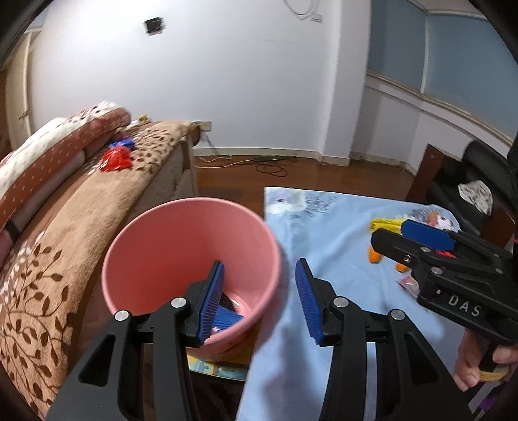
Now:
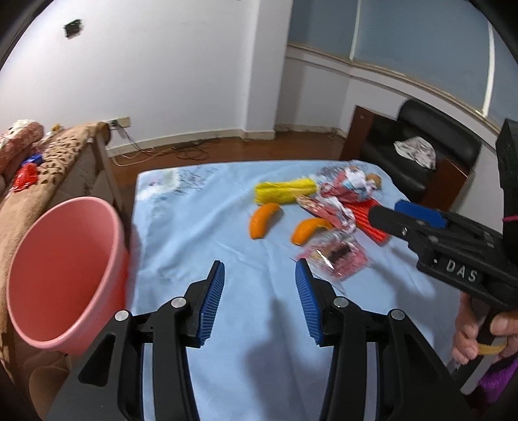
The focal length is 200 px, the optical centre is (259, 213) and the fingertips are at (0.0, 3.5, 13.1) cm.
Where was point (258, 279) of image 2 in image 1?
[377, 294]
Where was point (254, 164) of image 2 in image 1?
[365, 198]
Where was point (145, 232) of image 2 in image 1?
[288, 244]
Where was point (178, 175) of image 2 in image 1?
[304, 197]
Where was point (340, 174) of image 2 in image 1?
[431, 219]
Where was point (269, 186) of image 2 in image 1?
[383, 221]
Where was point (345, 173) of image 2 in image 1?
[437, 219]
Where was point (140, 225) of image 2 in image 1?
[281, 237]
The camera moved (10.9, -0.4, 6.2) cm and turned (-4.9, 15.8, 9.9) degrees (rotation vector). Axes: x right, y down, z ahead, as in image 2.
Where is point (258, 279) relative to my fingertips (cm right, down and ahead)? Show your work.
In image 1: (377, 294)
Lens distortion: too large to triangulate
Estimated depth ≈ 20.5 cm
Right of the camera ≈ -0.1 cm
Down from the camera ≈ 7.0 cm
Offset = (right, down, depth) - fingertips = (-0.1, 7.0, 20.5) - (0.0, 3.5, 13.1) = (-0.1, 3.5, 7.4) cm
Would closing now pinch that exact spot? no
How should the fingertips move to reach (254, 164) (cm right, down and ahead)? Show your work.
In image 1: (365, 198)
Lens distortion: too large to triangulate
Estimated depth ≈ 35.8 cm
Right of the camera ≈ -0.9 cm
Down from the camera ≈ -9.0 cm
Offset = (right, down, depth) - fingertips = (-0.9, -9.0, 35.8) - (0.0, 3.5, 13.1) = (-0.9, -12.5, 22.7) cm
Would closing now pinch that exact spot? no
